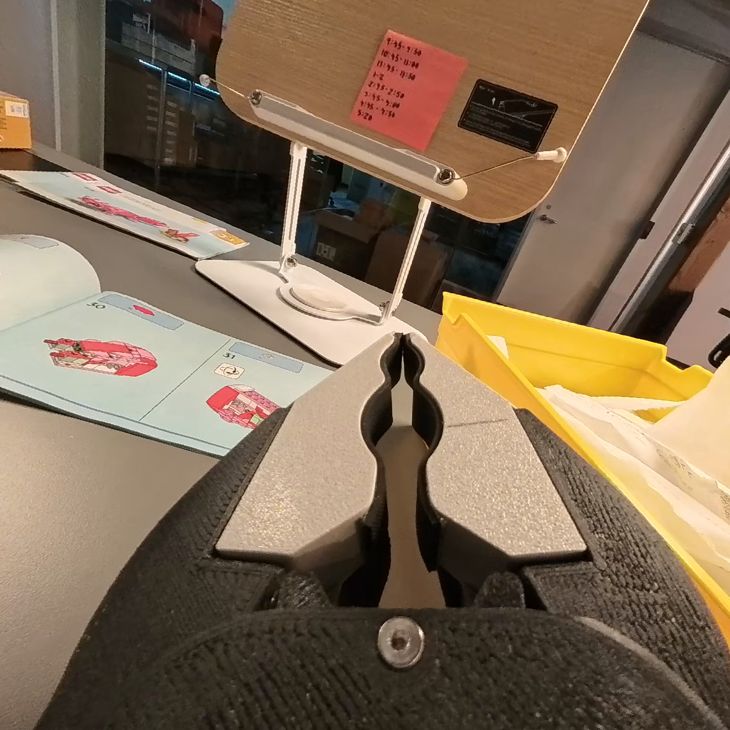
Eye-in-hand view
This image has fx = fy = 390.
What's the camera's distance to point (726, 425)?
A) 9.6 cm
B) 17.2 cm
B
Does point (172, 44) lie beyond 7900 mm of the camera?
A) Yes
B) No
B
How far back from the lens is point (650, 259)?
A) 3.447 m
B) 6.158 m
A
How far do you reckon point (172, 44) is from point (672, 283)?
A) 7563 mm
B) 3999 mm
B
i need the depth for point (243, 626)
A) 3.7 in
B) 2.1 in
B
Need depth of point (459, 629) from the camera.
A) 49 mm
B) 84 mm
A
